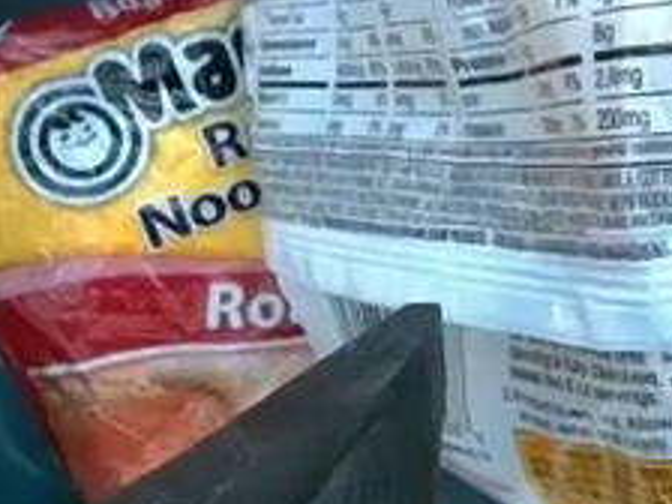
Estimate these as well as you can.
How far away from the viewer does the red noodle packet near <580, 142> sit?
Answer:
Relative to the camera, the red noodle packet near <580, 142> sits at a depth of 98 millimeters.
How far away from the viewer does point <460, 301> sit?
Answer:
Relative to the camera, point <460, 301> sits at a depth of 120 millimeters.
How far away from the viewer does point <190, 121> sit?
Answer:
Relative to the camera, point <190, 121> sits at a depth of 189 millimeters.
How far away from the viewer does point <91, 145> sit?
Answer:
Relative to the camera, point <91, 145> sits at a depth of 189 millimeters.
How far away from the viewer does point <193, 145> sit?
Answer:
Relative to the camera, point <193, 145> sits at a depth of 190 millimeters.
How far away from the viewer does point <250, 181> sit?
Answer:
Relative to the camera, point <250, 181> sits at a depth of 191 millimeters.
